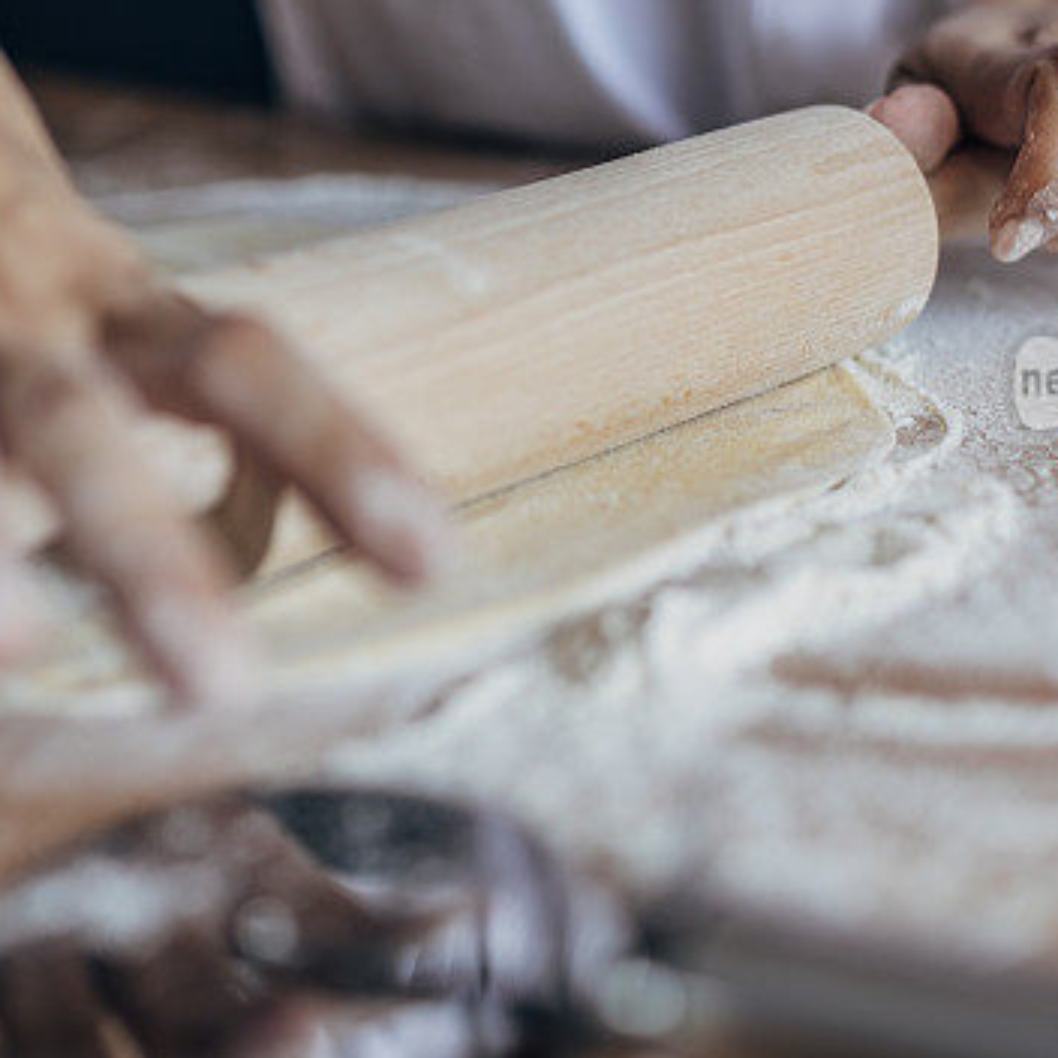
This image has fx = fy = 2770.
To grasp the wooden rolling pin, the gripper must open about 5.8 cm.
